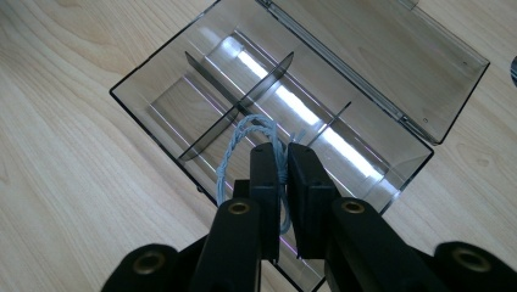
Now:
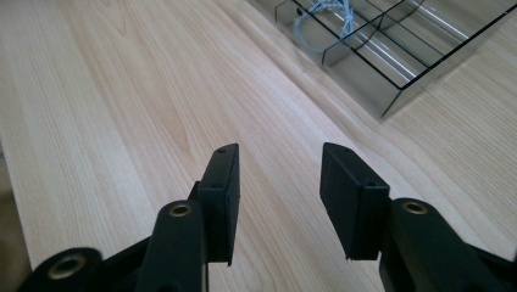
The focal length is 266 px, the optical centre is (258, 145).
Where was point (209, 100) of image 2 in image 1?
hidden
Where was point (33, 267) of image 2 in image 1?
out of view
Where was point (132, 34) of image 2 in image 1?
[18, 182]
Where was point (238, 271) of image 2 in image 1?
out of view
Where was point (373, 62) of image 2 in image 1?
hidden
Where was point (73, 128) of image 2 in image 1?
out of view
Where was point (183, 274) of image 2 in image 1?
on the gripper
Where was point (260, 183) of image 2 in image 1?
out of view
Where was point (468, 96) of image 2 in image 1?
hidden
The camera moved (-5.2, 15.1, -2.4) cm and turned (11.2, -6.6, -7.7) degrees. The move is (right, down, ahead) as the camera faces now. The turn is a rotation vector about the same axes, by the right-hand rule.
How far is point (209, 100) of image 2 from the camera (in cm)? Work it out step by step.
In image 1: hidden, so can't triangulate
Depth ~ 21.1 cm
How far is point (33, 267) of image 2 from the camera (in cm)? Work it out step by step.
In image 1: out of view, so can't triangulate
Depth ~ 16.8 cm
